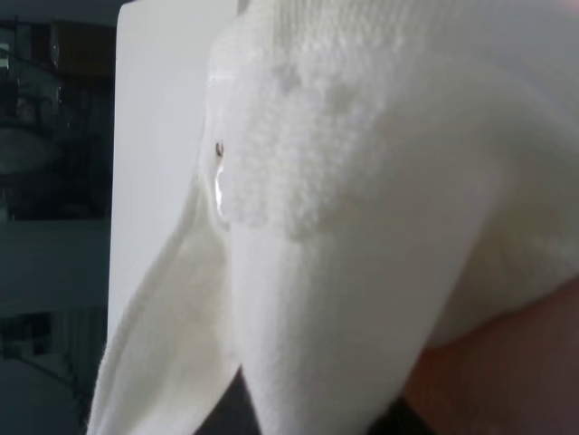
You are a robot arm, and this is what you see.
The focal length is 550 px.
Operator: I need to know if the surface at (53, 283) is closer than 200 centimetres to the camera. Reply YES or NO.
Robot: NO
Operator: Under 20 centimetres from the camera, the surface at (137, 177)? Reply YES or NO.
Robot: NO
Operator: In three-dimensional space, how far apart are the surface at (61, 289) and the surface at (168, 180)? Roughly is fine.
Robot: Approx. 251 centimetres
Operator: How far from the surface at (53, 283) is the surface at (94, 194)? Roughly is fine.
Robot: Approx. 48 centimetres
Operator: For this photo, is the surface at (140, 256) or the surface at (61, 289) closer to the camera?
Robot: The surface at (140, 256)
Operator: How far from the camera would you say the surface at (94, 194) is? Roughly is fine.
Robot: Approx. 283 centimetres
